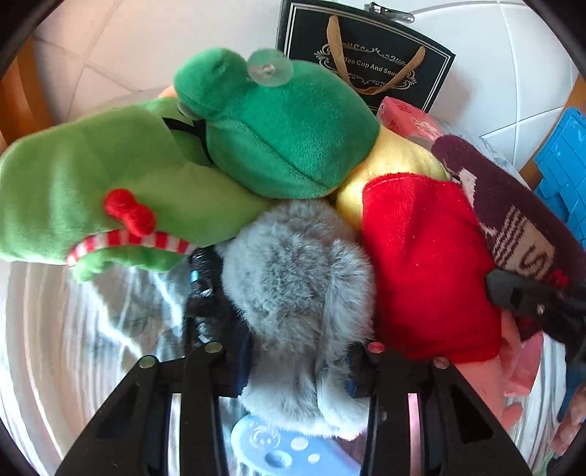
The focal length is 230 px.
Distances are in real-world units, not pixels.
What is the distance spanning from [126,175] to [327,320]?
108 millimetres

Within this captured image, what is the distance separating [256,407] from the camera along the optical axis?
0.270 feet

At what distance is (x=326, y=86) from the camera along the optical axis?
0.10m

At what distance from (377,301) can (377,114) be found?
32.5cm

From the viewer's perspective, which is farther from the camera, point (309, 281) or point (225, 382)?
point (309, 281)

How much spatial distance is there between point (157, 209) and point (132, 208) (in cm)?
1.3

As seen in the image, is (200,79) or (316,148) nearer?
(200,79)

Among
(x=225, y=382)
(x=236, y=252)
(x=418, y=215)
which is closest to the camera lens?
(x=225, y=382)

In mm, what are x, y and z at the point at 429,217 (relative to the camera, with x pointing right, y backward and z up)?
(64, -91, 14)

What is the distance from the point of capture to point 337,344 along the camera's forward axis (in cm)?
8.4

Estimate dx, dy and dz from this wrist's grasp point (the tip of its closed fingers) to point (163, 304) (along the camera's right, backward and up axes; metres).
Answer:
(-0.090, -0.005, -0.006)

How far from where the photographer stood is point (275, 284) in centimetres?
10.0

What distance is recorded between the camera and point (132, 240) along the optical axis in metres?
0.08

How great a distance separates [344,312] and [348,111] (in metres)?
0.10

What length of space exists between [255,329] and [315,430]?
56mm

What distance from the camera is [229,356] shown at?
2.95 inches

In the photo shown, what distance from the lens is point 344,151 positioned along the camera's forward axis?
11.3cm

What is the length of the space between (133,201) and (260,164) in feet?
0.21

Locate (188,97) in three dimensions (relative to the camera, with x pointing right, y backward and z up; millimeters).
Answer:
(-47, -79, 68)

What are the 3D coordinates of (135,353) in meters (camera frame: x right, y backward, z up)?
(-0.108, -0.114, -0.073)

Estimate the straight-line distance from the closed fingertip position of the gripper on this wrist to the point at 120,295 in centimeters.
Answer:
12.9

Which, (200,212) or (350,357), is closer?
(350,357)

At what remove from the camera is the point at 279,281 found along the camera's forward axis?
0.10 meters

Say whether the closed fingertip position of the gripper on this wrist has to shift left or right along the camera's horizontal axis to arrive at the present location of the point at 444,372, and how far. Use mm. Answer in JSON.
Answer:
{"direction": "right", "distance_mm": 54}

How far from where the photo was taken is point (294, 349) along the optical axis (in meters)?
0.09

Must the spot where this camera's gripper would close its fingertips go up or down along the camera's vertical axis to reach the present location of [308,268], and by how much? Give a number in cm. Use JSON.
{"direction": "up", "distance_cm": 2.5}

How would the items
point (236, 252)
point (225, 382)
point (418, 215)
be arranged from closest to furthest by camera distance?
point (225, 382) → point (418, 215) → point (236, 252)
